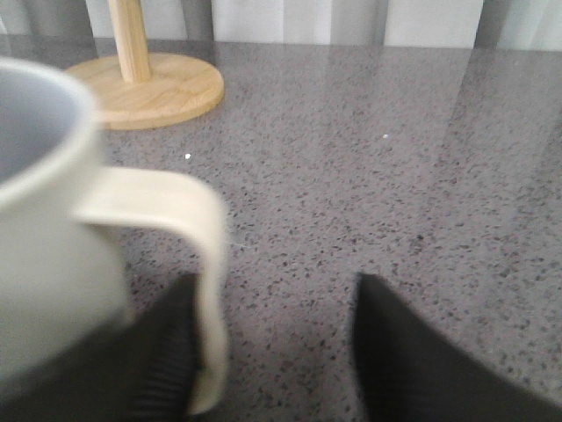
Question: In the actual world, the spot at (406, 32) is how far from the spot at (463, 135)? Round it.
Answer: 21 centimeters.

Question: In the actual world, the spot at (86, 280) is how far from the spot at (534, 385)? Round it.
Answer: 15 centimeters.

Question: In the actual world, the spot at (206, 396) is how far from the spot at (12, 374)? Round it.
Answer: 4 centimeters.

